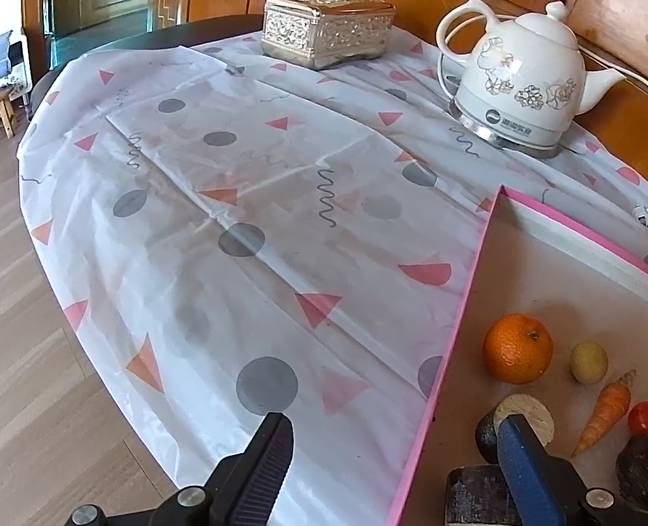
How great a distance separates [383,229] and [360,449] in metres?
0.16

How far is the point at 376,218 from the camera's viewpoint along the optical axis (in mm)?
282

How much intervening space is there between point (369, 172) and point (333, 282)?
12.9 cm

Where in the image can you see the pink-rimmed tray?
(429,433)

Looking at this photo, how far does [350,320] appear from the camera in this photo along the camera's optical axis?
8.46 inches

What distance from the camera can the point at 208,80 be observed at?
433mm

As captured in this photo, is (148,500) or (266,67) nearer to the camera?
(266,67)

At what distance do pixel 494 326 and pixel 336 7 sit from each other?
0.47 m

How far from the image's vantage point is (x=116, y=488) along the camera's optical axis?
0.55 meters

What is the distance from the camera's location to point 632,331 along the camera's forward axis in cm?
23.4

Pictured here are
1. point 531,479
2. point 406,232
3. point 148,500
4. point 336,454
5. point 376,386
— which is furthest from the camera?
point 148,500

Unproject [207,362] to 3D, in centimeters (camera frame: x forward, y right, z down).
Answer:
(19.2, -6.2, 4.9)

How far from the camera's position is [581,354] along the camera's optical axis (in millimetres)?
193

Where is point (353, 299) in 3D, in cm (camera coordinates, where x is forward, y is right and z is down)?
(22.6, 1.7, 2.1)

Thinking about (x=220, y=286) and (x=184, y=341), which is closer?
(x=184, y=341)

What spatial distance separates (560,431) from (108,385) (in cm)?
26.7

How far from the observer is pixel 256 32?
1.970 feet

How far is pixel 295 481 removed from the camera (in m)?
0.16

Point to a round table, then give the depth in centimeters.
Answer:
(271, 229), 25.9 centimeters
